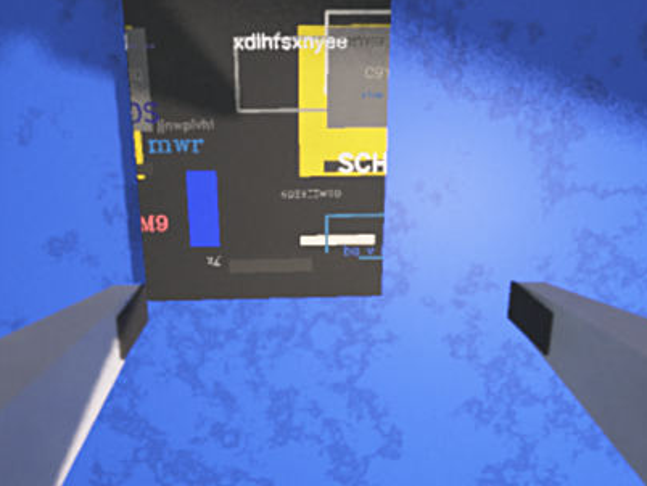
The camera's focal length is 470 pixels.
What's the additional depth of the surface at column 506, row 348 compared with the book at column 259, row 103?
A. 16 cm B. 5 cm C. 3 cm D. 9 cm
Answer:
D.
What's the additional depth of the surface at column 382, row 481 compared with the surface at column 239, row 100?
A. 6 cm B. 23 cm C. 12 cm D. 46 cm
Answer:
C.
What's the additional depth of the surface at column 440, row 407 compared with the surface at column 327, row 285?
A. 6 cm B. 3 cm
Answer:
A.
Estimate how far from the lens the surface at column 377, row 288 is.
A. 30 cm B. 57 cm
Answer:
A.
In this image, is the surface at column 79, row 36 over 48 cm away from the camera?
A. Yes B. No
Answer:
B.
Tell me how far it is between the surface at column 377, row 288 and the book at column 259, row 103.
A. 13 cm B. 7 cm
Answer:
A.
